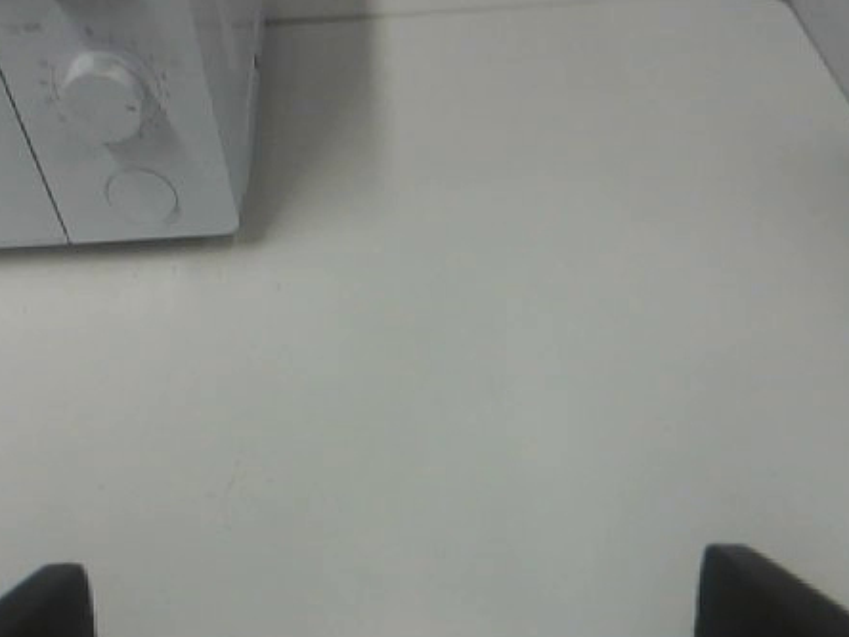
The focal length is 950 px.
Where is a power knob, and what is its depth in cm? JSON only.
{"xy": [102, 90], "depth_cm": 43.2}
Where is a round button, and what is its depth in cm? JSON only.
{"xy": [140, 194], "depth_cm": 49.7}
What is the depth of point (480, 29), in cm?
67.6
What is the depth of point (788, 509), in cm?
40.7
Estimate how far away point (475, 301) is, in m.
0.50
